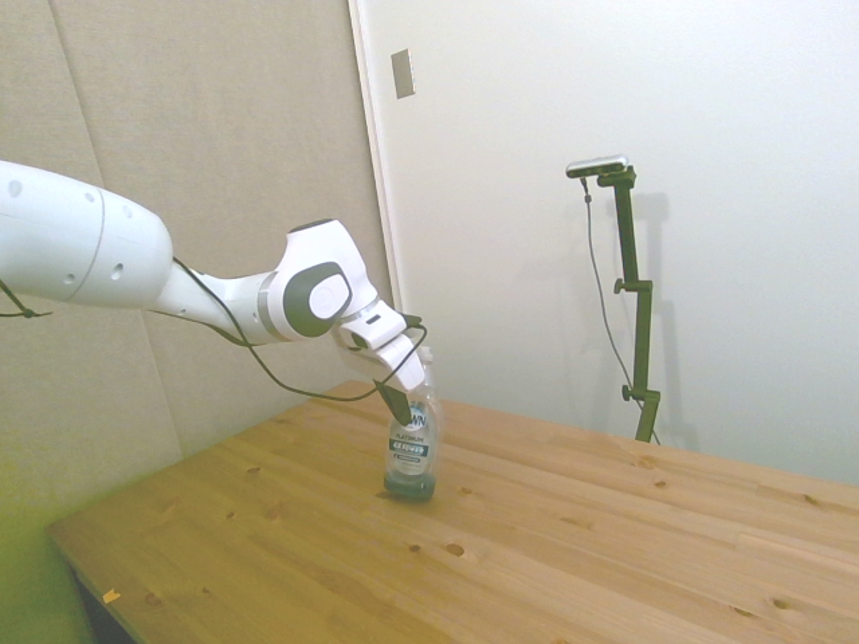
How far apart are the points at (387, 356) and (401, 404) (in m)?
0.145
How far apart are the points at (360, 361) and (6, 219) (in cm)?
48.5
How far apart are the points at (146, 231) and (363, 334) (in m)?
0.299
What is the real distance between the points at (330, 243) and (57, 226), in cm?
31.7
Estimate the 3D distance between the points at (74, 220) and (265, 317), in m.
0.245
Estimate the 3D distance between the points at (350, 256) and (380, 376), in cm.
18.2
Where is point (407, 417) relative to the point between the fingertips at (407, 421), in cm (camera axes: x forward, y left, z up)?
-1.2, 0.0, 0.9
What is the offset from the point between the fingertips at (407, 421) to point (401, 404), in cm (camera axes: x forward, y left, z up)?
-2.7, 0.7, 3.2
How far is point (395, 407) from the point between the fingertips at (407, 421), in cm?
4.4
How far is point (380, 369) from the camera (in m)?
0.762
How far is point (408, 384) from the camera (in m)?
0.723
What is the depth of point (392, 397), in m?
0.810
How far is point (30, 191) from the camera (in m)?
0.417
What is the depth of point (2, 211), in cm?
40.1
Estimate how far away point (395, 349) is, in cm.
71.4
